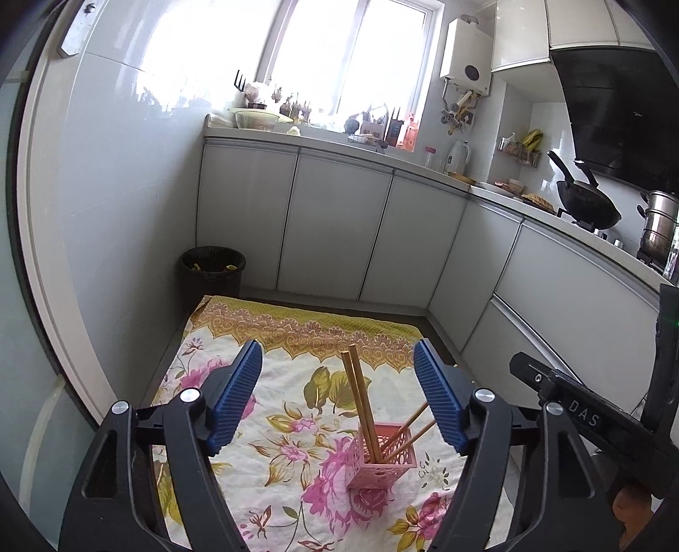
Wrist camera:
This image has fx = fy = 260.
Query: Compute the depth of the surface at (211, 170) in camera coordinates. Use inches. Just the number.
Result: 35.6
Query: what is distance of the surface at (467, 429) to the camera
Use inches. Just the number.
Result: 2.9
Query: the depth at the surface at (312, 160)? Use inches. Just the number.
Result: 37.7
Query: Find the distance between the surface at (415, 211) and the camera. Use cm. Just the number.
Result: 111.4
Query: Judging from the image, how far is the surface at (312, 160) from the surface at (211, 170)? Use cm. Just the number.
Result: 41.8
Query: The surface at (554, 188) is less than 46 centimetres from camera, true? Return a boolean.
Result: False
